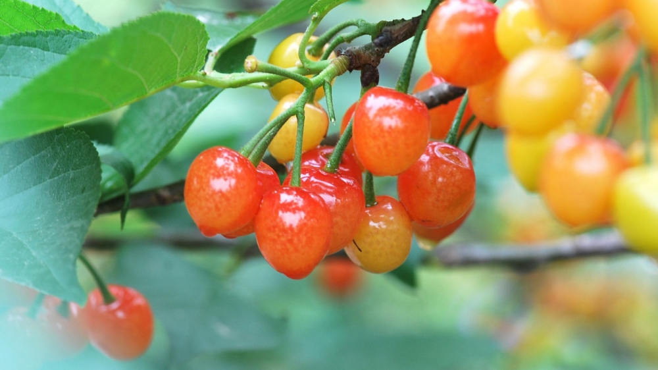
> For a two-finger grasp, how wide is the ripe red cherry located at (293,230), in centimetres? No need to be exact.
2
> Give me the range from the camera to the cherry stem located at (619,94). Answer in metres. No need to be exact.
0.17
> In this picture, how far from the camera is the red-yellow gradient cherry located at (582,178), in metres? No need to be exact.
0.17
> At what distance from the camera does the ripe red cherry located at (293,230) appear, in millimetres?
226
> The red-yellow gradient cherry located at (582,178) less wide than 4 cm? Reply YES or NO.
YES.
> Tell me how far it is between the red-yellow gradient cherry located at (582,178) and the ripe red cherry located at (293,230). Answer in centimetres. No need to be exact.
8
